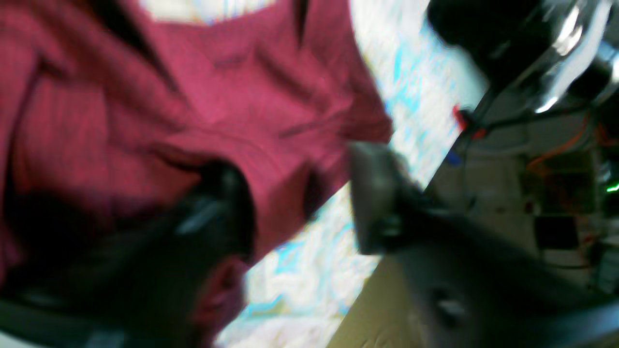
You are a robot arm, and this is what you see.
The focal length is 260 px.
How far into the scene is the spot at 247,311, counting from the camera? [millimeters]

191 mm

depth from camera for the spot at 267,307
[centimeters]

20.2 cm

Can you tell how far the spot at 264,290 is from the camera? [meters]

0.202 m

